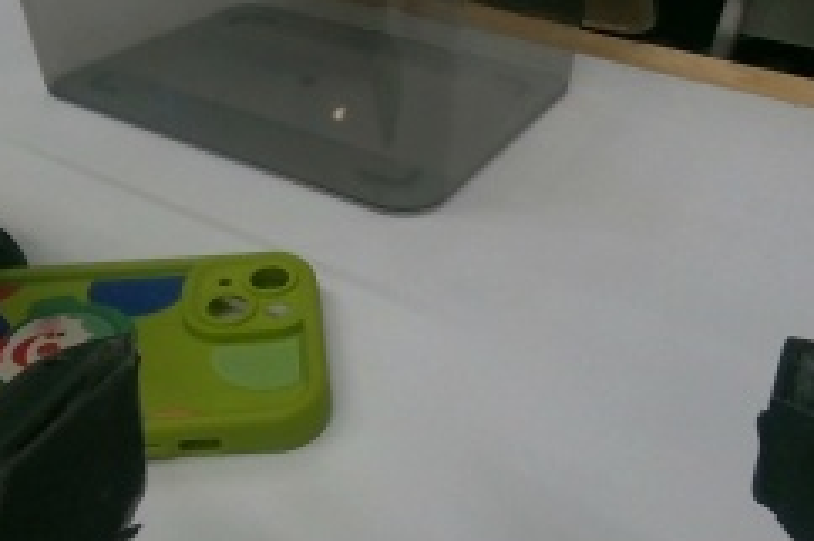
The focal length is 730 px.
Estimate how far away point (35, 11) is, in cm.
32.9
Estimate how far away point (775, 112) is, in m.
0.35
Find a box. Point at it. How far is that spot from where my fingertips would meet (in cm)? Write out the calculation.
Where the fingertips would meet: at (433, 377), depth ~ 11.2 cm
Box: at (301, 48), depth ~ 25.9 cm
Ahead = object depth - fingertip depth = 25.9 - 11.2 = 14.7 cm
Right of the fingertips ~ -3.5 cm
Down from the fingertips ~ -10.8 cm
Straight-line distance = sqrt(ahead**2 + right**2 + down**2) = sqrt(14.7**2 + (-3.5)**2 + (-10.8)**2) = 18.6 cm
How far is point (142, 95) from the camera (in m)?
0.32
